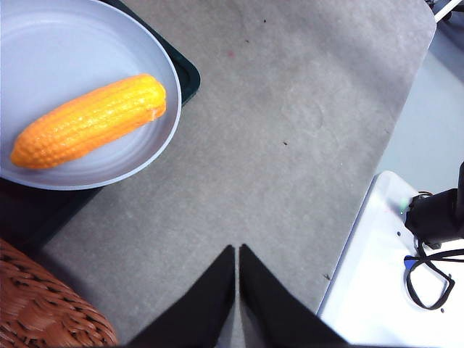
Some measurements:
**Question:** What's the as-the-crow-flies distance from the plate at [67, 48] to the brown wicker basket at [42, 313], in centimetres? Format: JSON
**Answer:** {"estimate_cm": 25.0}

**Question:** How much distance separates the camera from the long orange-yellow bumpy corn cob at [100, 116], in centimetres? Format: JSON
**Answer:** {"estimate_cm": 29.1}

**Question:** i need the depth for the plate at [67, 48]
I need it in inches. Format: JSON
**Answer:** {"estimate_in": 13.1}

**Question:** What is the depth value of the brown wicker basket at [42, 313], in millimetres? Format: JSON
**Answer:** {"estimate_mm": 218}

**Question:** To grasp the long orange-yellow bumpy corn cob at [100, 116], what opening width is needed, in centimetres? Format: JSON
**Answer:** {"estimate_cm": 4.7}

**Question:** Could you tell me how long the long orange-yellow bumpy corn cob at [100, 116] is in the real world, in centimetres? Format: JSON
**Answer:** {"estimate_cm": 14.5}

